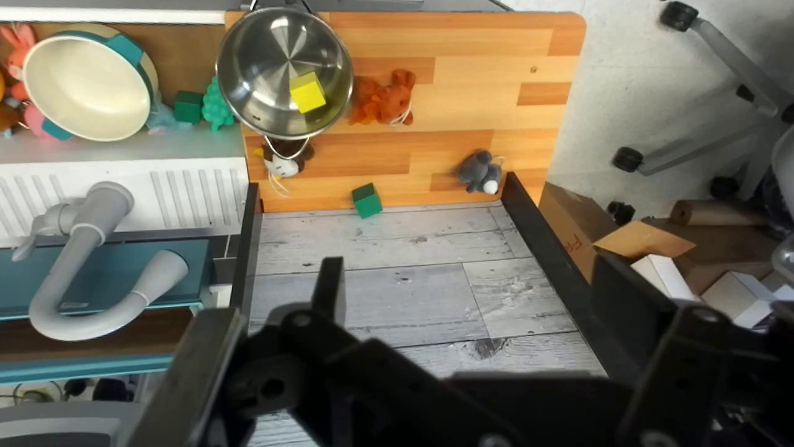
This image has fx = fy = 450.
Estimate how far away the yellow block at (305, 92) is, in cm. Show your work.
Actual size ≈ 3.9 cm
Endpoints: (299, 76), (312, 110)
Size in pixels = √((312 - 299)² + (110 - 76)²) = 36 px
Depth = focal length × actual size / size in pixels = 450 × 3.9 / 36 = 48.8 cm
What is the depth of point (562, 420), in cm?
8.3
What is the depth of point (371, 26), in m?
0.49
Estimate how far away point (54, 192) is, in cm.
54.3
